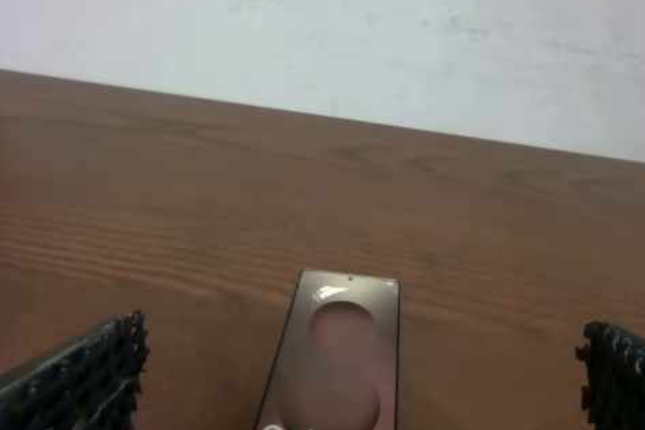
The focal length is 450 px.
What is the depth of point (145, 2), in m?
0.55
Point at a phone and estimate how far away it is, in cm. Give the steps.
Position in the image: (333, 380)
Opposite edges: (278, 351), (397, 355)
Apparent size = √((397 - 278)² + (355 - 351)²) = 119 px
True size ≈ 7.5 cm
Depth = focal length × true size / apparent size = 450 × 7.5 / 119 = 28.4 cm
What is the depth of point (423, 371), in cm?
28.8
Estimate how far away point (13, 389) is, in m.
0.07
